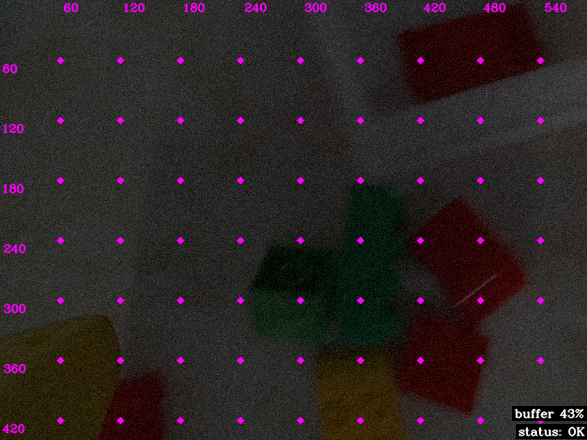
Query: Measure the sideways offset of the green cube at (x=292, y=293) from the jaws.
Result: Left: 2.6 centimeters.
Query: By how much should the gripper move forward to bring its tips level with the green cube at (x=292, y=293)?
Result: Around 8.8 centimeters.
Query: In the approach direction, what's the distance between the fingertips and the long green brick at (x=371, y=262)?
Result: Around 8.6 centimeters.
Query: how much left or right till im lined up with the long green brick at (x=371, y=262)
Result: Right: 0.7 centimeters.
